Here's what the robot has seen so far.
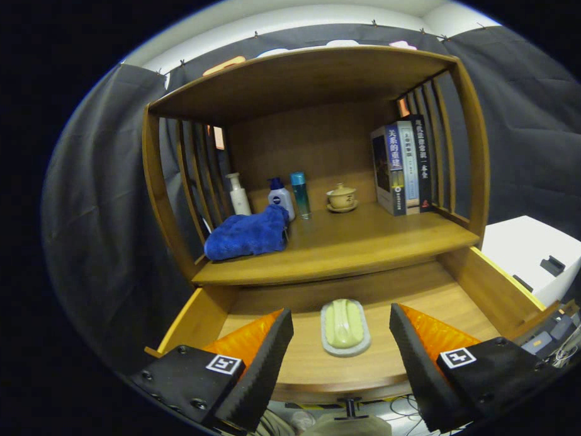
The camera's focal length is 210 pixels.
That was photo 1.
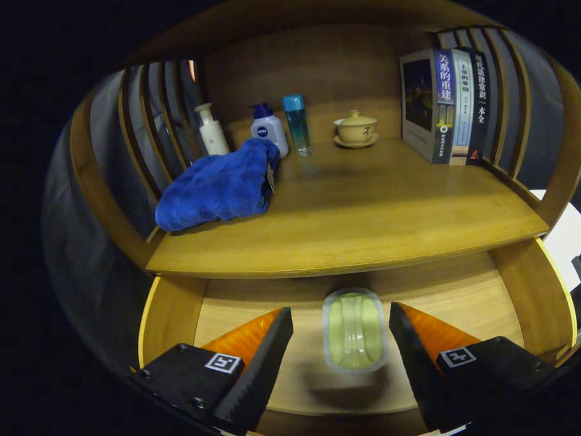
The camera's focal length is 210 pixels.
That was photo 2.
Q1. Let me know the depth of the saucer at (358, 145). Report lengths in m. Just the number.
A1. 0.35

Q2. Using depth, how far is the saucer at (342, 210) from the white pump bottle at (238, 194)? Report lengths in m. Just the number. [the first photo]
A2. 0.29

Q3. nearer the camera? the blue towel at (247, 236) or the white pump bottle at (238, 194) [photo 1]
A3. blue towel

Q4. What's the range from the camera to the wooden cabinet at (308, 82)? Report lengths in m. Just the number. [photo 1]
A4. 0.34

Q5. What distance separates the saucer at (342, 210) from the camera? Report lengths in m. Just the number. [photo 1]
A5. 0.54

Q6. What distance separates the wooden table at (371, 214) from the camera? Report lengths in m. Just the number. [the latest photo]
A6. 0.20

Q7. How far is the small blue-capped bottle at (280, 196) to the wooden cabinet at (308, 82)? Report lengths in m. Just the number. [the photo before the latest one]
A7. 0.34

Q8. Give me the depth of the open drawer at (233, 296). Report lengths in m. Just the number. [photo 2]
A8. 0.30

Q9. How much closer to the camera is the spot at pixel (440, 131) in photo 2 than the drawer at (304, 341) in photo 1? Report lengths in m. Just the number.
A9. 0.07

